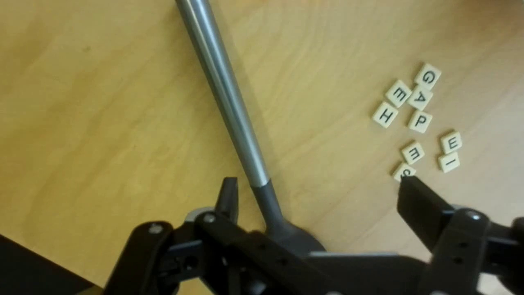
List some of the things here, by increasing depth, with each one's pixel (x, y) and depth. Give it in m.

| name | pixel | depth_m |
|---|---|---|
| metal handle spatula | [199, 21] | 0.208 |
| white letter tile | [429, 75] | 0.271 |
| white letter tile | [399, 93] | 0.272 |
| white letter tile | [386, 113] | 0.277 |
| white letter tile | [420, 96] | 0.277 |
| white letter tile | [420, 121] | 0.286 |
| white letter tile | [414, 152] | 0.298 |
| white letter tile | [450, 142] | 0.301 |
| white letter tile | [450, 162] | 0.311 |

